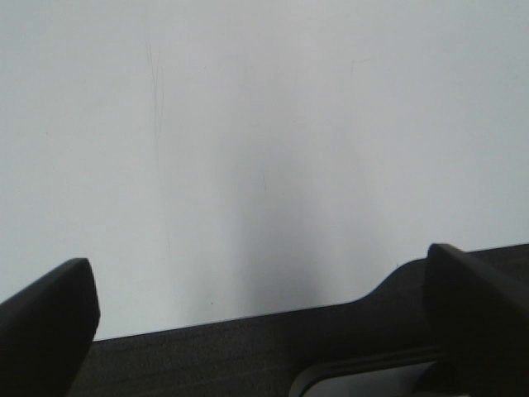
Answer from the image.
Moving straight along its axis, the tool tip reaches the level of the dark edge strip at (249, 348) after 5.6 inches.
